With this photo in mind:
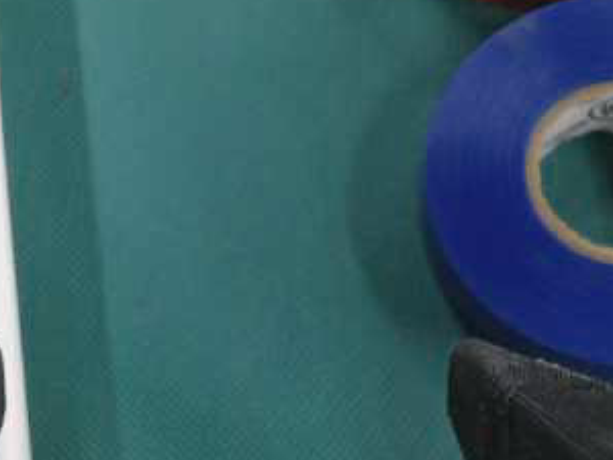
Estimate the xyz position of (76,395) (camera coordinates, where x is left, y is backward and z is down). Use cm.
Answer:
(4.6, -25.7, 3.3)

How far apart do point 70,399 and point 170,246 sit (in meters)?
0.04

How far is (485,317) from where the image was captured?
25.0 cm

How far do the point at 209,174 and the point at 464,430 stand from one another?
0.421 ft

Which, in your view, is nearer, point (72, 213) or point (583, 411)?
point (583, 411)

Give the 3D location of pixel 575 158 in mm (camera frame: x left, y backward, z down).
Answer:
(-55, -275, -14)

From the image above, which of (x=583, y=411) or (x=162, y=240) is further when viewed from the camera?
(x=162, y=240)

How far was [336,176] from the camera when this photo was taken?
0.898 ft

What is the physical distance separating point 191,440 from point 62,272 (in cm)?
4.4

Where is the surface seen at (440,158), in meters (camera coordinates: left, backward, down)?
(-0.026, -0.256, -0.014)

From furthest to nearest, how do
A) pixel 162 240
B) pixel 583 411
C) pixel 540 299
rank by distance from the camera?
pixel 162 240
pixel 540 299
pixel 583 411

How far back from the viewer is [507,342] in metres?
0.25

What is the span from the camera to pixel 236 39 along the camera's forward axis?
0.28m

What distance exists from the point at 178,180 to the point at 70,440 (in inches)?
2.32

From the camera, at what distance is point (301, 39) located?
0.28 m

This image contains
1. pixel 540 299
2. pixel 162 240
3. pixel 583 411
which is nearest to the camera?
pixel 583 411

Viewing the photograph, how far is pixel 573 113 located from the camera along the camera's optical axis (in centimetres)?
26.3

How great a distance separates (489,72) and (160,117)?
0.07 meters

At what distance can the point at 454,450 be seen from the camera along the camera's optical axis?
254 mm

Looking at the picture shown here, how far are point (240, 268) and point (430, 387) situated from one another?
0.04m

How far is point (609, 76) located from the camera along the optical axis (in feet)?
0.86

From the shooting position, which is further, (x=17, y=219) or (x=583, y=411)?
(x=17, y=219)

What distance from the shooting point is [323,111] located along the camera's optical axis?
0.914 ft
